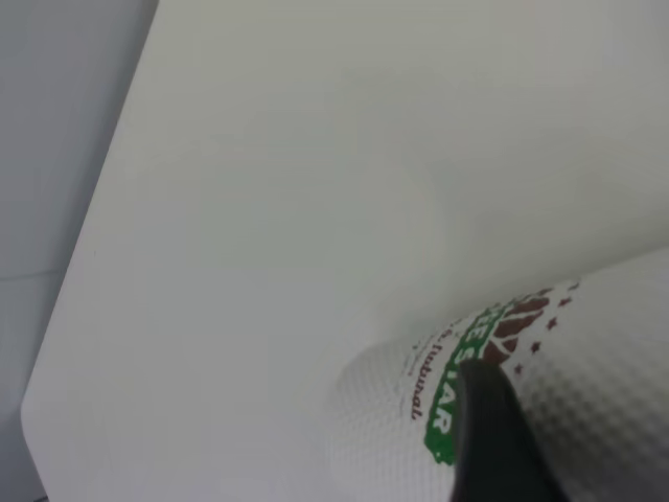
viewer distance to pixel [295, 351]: 300 mm
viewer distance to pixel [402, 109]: 239 mm
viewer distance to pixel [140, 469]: 421 mm
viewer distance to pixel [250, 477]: 337 mm
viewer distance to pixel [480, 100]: 217 mm
